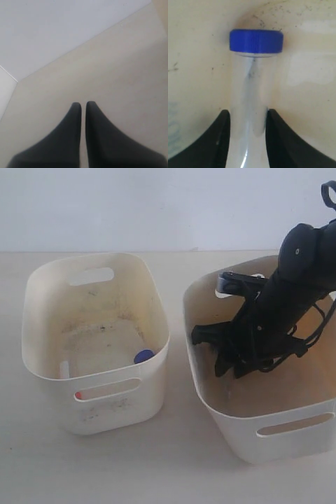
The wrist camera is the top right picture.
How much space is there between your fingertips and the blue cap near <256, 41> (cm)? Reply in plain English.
Right now, the blue cap near <256, 41> is 5.8 cm from the gripper tips.
